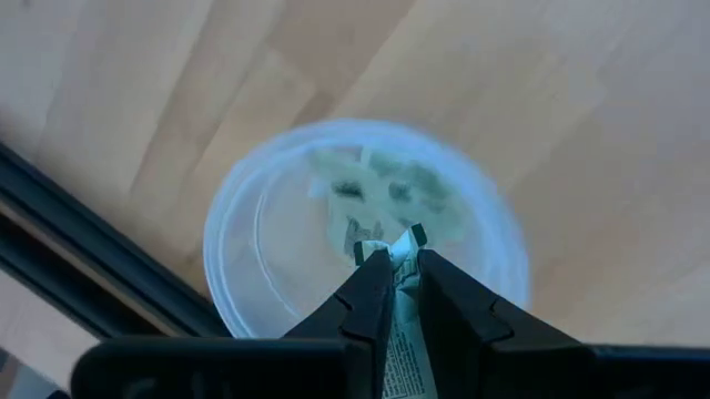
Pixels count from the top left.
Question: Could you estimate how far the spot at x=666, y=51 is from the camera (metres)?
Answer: 0.149 metres

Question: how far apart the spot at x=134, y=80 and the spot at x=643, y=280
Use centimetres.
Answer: 29.4 centimetres

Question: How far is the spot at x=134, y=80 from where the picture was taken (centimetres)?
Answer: 20.0 centimetres

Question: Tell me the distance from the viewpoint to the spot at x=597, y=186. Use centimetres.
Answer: 17.2 centimetres

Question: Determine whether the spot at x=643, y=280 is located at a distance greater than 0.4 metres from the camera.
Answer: nope

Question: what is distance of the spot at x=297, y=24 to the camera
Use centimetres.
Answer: 17.4 centimetres

